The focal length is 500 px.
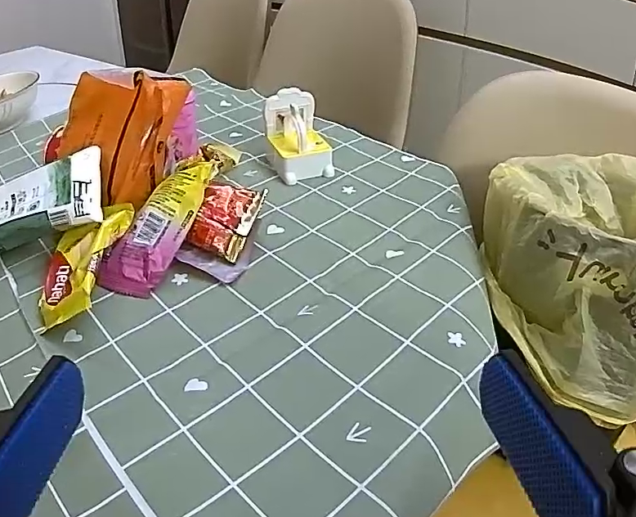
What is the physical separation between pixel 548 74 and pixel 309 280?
1.211 feet

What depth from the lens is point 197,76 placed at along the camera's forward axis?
788 millimetres

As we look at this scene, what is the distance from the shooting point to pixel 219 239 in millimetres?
405

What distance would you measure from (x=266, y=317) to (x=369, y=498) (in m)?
0.155

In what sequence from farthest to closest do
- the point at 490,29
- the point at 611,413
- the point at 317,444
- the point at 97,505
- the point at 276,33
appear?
the point at 276,33 → the point at 490,29 → the point at 611,413 → the point at 317,444 → the point at 97,505

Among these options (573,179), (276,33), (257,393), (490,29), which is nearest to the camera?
(257,393)

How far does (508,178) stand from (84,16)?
7.124 ft

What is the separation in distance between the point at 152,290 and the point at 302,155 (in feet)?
0.700

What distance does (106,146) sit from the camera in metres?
0.415

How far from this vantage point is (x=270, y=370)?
323mm

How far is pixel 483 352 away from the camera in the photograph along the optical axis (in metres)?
0.339

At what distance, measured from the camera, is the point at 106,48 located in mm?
2067

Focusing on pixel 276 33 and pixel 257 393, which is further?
pixel 276 33

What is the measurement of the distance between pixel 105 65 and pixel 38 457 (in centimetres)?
98.6

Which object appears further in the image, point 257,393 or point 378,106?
point 378,106

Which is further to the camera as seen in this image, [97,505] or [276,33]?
[276,33]

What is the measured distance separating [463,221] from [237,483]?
1.052ft

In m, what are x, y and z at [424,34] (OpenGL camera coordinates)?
(0.273, 0.548, -1.139)

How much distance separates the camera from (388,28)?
39.14 inches

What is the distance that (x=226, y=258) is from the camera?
1.331 ft

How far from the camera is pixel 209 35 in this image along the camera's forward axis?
1410 millimetres

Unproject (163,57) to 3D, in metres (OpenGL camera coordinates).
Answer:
(-0.642, 0.842, -1.924)

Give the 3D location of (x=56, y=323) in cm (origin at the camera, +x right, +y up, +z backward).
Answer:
(-18.8, -5.0, -32.8)
